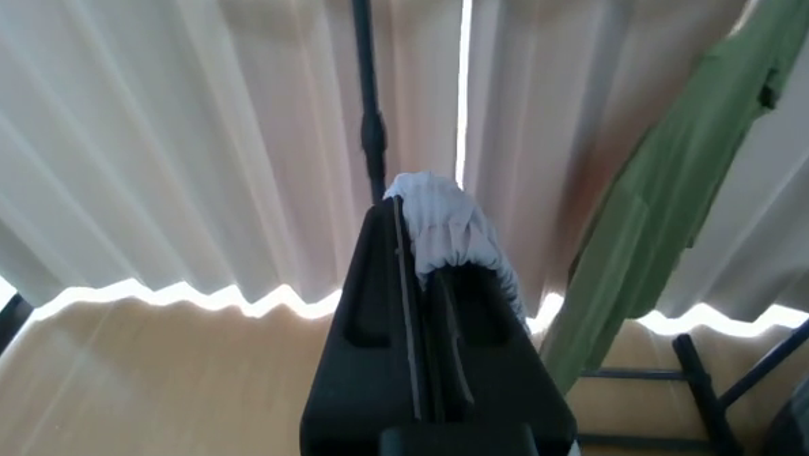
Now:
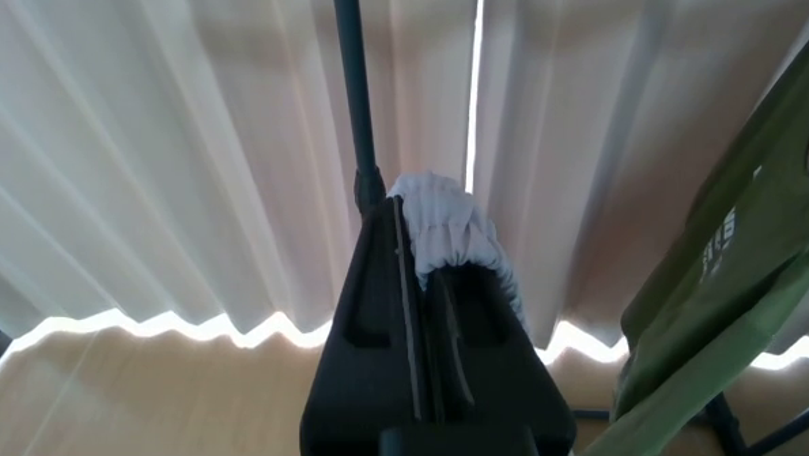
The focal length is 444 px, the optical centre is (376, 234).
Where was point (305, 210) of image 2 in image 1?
[312, 177]
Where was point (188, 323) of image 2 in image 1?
[200, 293]
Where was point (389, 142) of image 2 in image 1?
[389, 108]
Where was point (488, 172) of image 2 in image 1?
[479, 137]
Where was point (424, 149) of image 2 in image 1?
[421, 116]
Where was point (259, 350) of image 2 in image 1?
[265, 319]
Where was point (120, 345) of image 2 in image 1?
[135, 314]
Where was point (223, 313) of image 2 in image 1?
[233, 284]
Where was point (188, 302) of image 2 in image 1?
[201, 273]
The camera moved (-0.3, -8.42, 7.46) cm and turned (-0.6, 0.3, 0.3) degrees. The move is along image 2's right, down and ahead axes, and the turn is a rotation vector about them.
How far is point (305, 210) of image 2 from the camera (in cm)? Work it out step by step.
Same point in image 1: (312, 177)
Lens distortion: small
Corrected for the turn = (312, 177) rotated by (0.6, -0.3, -0.3) degrees = (309, 173)
Disparity in y = 173 - 210 = -37 px
Pixels from centre = 173 - 234 = -61 px
Depth = (focal length * move down - pixels from centre * move ahead) / disparity = (444 * (-8.42) - (-61) * 7.46) / (-37) = (-3738.48 - (-455.06)) / (-37) = -3283.42 / (-37) = 88.7 cm
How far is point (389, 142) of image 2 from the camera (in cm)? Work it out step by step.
Same point in image 1: (389, 108)
Lens distortion: small
Corrected for the turn = (389, 108) rotated by (0.6, -0.3, -0.3) degrees = (386, 103)
Disparity in y = 103 - 142 = -39 px
Pixels from centre = 103 - 234 = -131 px
Depth = (focal length * move down - pixels from centre * move ahead) / disparity = (444 * (-8.42) - (-131) * 7.46) / (-39) = (-3738.48 - (-977.26)) / (-39) = -2761.22 / (-39) = 70.8 cm
